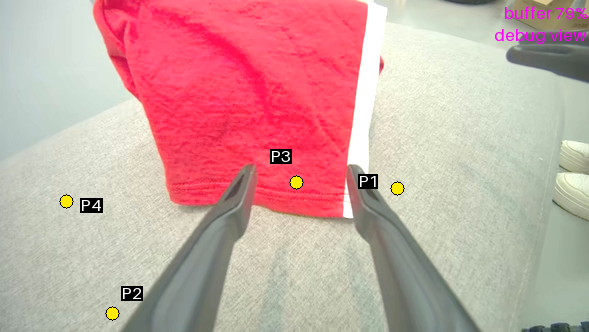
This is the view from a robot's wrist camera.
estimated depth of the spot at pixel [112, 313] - 0.13 meters
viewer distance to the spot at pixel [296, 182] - 0.16 meters
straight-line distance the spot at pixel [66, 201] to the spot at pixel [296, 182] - 0.20 meters
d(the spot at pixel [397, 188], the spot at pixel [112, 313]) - 0.21 meters
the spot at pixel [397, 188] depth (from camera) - 0.18 meters
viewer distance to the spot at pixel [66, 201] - 0.19 meters
